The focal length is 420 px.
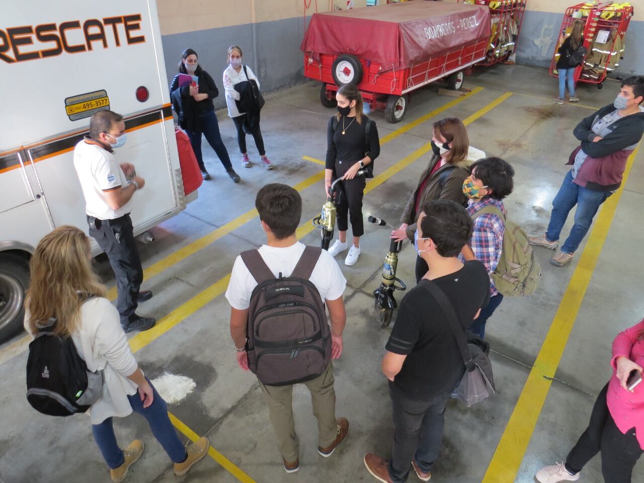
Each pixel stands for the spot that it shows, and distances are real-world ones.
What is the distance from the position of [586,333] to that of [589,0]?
13013 millimetres

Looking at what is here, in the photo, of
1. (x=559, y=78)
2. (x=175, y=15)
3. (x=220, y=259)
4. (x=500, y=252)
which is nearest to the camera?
(x=500, y=252)

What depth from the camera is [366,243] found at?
5109 mm

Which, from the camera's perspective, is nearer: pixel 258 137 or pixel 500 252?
pixel 500 252

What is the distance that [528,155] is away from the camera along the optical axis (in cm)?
758

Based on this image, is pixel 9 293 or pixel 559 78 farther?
pixel 559 78

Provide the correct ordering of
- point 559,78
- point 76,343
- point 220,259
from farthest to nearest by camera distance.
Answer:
point 559,78 → point 220,259 → point 76,343

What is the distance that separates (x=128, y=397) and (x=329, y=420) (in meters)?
1.15

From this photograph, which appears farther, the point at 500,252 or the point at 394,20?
the point at 394,20

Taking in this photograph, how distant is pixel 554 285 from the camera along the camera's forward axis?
178 inches

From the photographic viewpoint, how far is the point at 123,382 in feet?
7.06

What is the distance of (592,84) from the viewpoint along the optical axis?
11852 mm

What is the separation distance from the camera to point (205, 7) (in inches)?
324

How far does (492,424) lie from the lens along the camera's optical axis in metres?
3.07

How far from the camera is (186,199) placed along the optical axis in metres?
4.80

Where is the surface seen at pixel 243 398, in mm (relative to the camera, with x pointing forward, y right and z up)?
(3213, -597, -1193)

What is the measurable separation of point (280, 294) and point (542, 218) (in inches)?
198

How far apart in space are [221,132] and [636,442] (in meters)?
7.76

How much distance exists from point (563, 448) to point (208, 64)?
867 centimetres

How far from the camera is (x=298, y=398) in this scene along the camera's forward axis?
3.22 meters

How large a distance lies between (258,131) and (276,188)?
15.6 feet

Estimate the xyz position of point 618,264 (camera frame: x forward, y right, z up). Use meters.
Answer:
(4.90, 3.42, -0.27)

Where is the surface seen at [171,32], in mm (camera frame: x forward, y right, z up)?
(7781, -2769, 3841)
